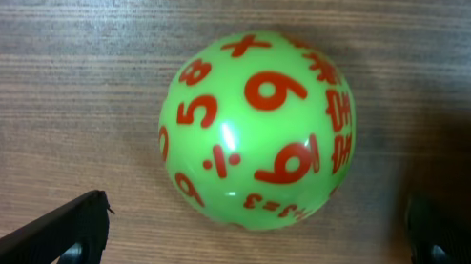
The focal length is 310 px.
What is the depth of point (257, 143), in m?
0.077
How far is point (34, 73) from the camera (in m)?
0.138
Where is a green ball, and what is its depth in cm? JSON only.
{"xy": [256, 121], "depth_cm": 7.7}
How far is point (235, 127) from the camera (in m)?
0.077
